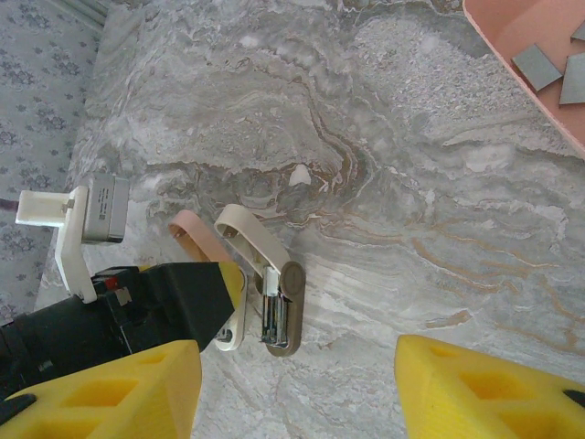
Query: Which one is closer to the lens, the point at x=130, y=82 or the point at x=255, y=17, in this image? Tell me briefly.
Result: the point at x=255, y=17
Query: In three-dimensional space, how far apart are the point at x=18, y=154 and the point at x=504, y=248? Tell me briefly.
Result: ~74.5 cm
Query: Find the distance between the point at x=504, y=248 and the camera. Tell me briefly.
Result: Depth: 18.3 cm.
